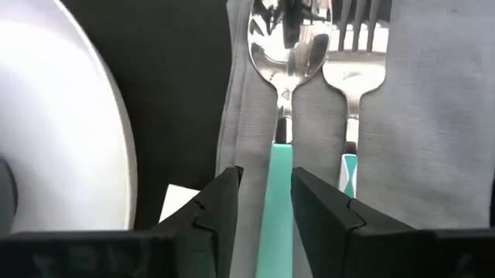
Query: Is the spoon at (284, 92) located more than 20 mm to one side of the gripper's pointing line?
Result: yes
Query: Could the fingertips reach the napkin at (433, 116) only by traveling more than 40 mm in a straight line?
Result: yes
